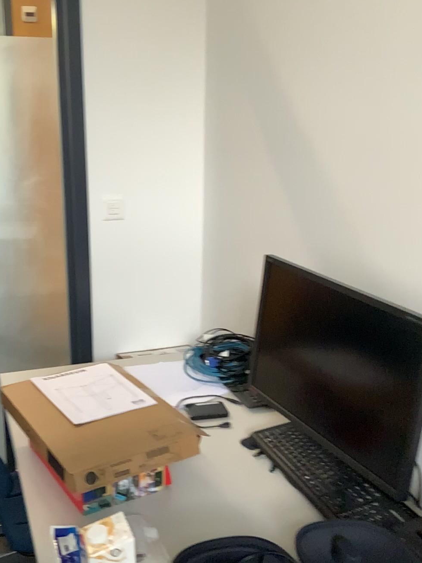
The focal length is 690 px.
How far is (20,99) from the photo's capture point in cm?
239

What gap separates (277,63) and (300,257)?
0.55 meters

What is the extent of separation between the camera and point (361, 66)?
1578mm

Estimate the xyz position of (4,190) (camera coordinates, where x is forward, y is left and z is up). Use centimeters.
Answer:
(245, 74, 33)

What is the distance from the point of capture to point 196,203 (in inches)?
103

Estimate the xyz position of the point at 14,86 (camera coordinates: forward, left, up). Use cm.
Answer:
(237, 68, 68)

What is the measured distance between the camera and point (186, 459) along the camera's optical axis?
1605mm

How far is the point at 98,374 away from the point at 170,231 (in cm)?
96

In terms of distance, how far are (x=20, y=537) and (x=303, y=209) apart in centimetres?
113

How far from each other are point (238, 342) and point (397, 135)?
994 mm

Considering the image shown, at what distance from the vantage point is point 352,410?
146 cm

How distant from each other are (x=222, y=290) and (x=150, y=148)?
22.7 inches

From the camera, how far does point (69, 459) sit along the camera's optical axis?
1361 mm

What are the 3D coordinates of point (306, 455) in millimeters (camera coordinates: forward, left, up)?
(1622, -225, -411)

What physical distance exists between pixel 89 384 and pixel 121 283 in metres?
0.94

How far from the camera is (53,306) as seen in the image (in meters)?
2.63

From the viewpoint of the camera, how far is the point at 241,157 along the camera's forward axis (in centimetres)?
224

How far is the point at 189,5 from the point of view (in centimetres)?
240
